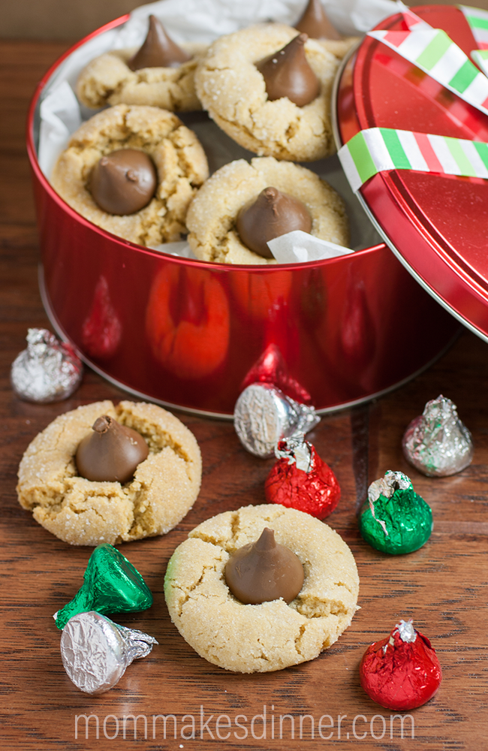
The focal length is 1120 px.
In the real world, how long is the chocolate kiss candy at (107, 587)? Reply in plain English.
At full length, the chocolate kiss candy at (107, 587) measures close to 2.8cm.
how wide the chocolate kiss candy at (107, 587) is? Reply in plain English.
Side to side, the width of the chocolate kiss candy at (107, 587) is about 1.9cm.
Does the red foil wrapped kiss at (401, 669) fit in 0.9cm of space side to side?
no
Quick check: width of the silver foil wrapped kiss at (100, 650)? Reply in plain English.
The silver foil wrapped kiss at (100, 650) measures 2.3cm across.
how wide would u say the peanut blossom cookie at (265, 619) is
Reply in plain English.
Width-wise, the peanut blossom cookie at (265, 619) comes in at 5.6cm.
